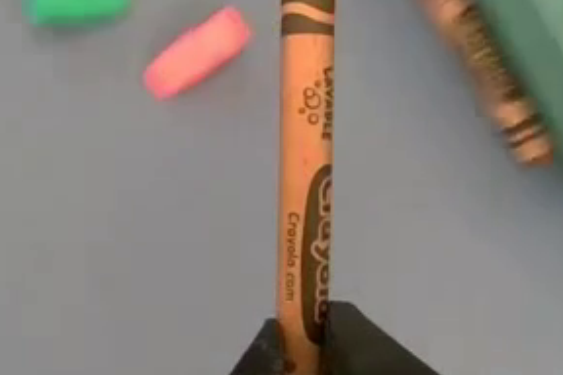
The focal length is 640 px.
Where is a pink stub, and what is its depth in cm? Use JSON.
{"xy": [212, 43], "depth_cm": 15.7}
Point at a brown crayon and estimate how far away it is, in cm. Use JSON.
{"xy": [307, 26], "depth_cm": 9.4}
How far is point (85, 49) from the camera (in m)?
0.161
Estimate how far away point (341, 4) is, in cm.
17.0
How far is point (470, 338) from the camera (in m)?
0.190
